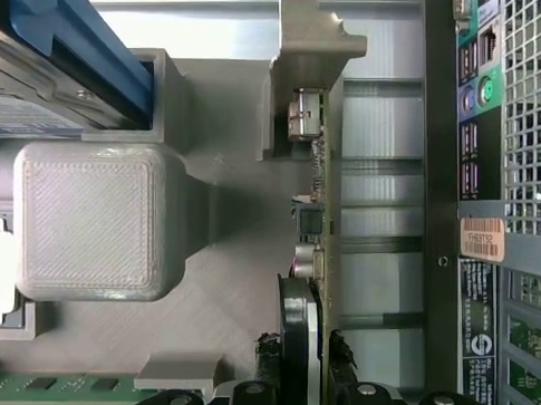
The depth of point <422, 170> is 0.226 m.
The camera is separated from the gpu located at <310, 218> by 0.152 m.
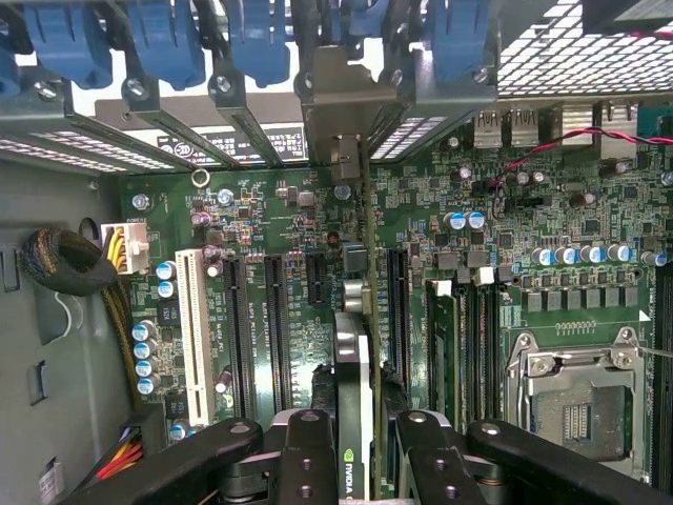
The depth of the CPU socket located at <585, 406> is 0.221 m.
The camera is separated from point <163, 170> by 0.196 m.
